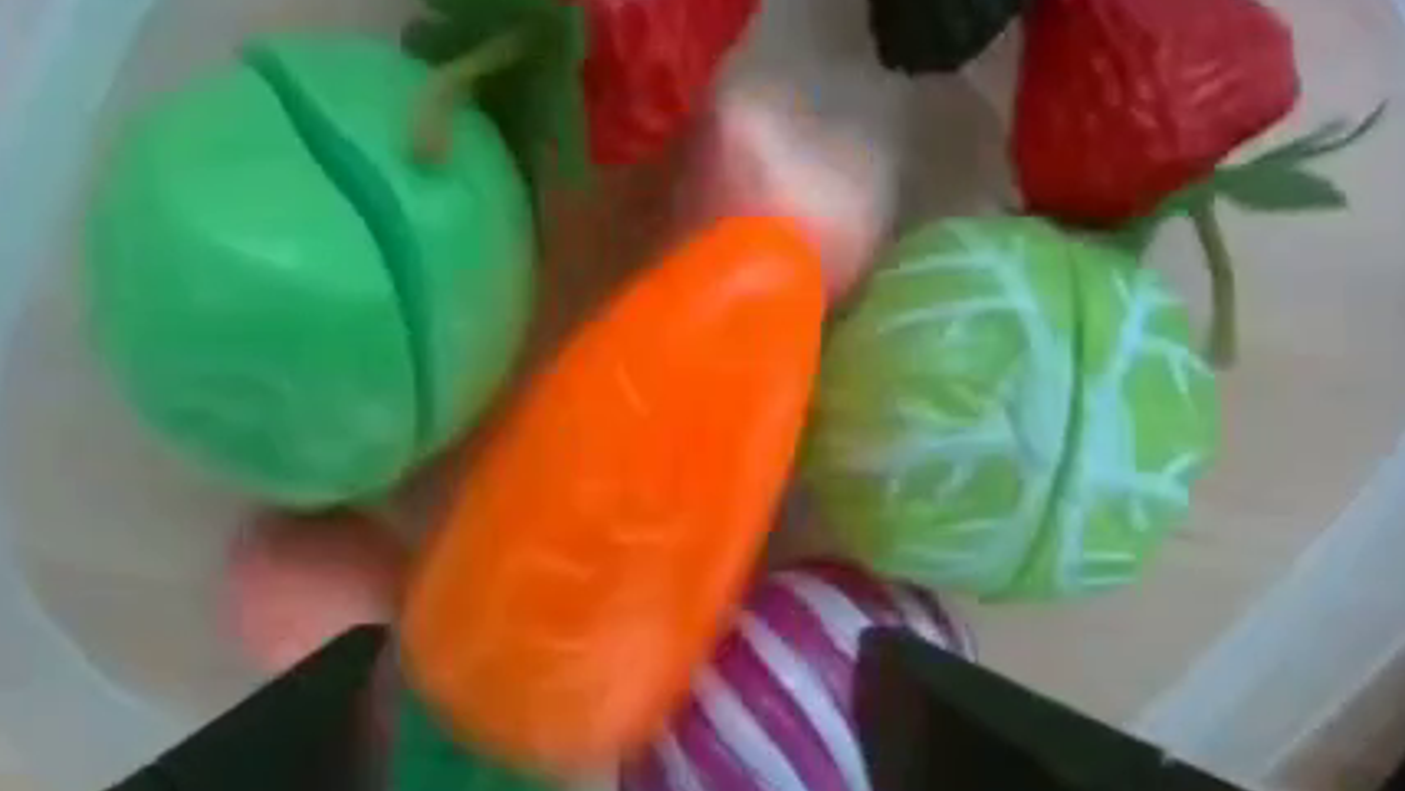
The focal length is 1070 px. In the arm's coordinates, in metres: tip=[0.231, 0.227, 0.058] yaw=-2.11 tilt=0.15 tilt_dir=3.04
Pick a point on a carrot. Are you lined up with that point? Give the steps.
Carrot: at (608, 510)
Where the gripper would land: (645, 610)
Error right in the image ≈ -0.004 m
Error up in the image ≈ 0.011 m
Image right, in the arm's axes = (cos(yaw), sin(yaw)) = (cos(-2.11), sin(-2.11)) = (-0.513, -0.858)
Image up, in the arm's axes = (-sin(yaw), cos(yaw)) = (0.858, -0.513)
Move = error right * image right + error up * image up = -0.004 * (-0.513, -0.858) + 0.011 * (0.858, -0.513) = (0.011, -0.002) m
New position = tip + move = (0.231, 0.227) + (0.011, -0.002) = (0.242, 0.225) m
Length of the move = sqrt(0.011^2 + (-0.002)^2) = 0.011 m
Lined up (within 0.02 m)? 0.011 < 0.02, so yes
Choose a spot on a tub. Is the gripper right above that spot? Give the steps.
Tub: at (1, 297)
Where the gripper would land: (645, 610)
Error right in the image ≈ -0.086 m
Error up in the image ≈ 0.022 m
Image right, in the arm's axes = (cos(yaw), sin(yaw)) = (cos(-2.11), sin(-2.11)) = (-0.513, -0.858)
Image up, in the arm's axes = (-sin(yaw), cos(yaw)) = (0.858, -0.513)
Move = error right * image right + error up * image up = -0.086 * (-0.513, -0.858) + 0.022 * (0.858, -0.513) = (0.063, 0.063) m
New position = tip + move = (0.231, 0.227) + (0.063, 0.063) = (0.294, 0.290) m
Length of the move = sqrt(0.063^2 + 0.063^2) = 0.089 m
Lined up (within 0.02 m)? 0.089 >= 0.02, so no
